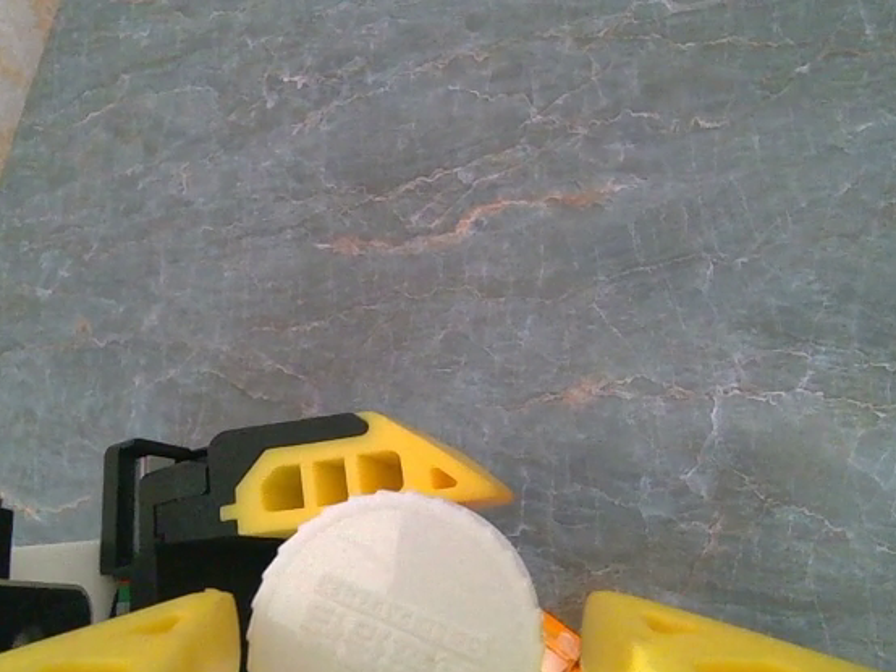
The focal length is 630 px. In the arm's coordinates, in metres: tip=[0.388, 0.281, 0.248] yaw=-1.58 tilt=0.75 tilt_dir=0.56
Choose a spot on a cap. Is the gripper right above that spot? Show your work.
Cap: at (398, 633)
Spot straight below the gripper: (410, 621)
Offset right in the image: about 0.003 m
Offset up in the image: about 0.000 m
Image right, in the arm's axes = (cos(yaw), sin(yaw)) = (cos(-1.58), sin(-1.58)) = (-0.009, -1.000)
Image up, in the arm's axes = (-sin(yaw), cos(yaw)) = (1.000, -0.009)
Move = offset right * image right + offset up * image up = 0.003 * (-0.009, -1.000) + 0.000 * (1.000, -0.009) = (0.000, -0.003) m
Target = tip + move = (0.388, 0.281) + (0.000, -0.003) = (0.388, 0.278) m
Length of the move = sqrt(0.000^2 + (-0.003)^2) = 0.003 m
Lined up (within 0.02 m)? 0.003 < 0.02, so yes
